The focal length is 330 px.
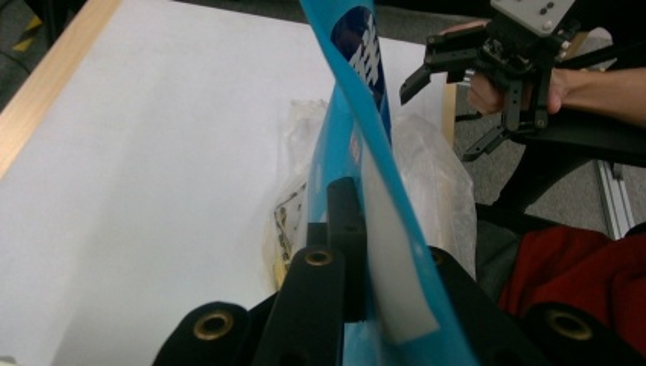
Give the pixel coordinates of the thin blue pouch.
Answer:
(366, 130)

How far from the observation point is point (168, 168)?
39.4 cm

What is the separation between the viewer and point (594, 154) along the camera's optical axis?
41.5 centimetres

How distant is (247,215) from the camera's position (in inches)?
14.84

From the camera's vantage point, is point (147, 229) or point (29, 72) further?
point (29, 72)

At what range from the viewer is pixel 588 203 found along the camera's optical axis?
4.242 ft

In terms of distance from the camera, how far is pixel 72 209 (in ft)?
1.199

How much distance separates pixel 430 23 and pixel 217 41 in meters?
1.321

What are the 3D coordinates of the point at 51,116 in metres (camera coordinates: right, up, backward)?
(-0.341, 0.083, -0.411)

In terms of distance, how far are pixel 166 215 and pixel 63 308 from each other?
5.06 inches

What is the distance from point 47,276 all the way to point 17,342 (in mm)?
60

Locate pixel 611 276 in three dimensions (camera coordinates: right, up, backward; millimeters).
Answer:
(340, -110, -387)

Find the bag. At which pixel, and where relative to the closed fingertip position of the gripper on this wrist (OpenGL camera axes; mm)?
(427, 176), offset (108, 15, -260)

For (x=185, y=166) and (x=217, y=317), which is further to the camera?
(x=185, y=166)

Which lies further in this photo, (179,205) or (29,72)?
(29,72)

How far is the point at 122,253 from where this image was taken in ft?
1.150

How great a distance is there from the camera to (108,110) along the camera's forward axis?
0.421 metres

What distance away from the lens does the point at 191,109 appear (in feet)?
1.412

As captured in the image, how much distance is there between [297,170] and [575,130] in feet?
1.134
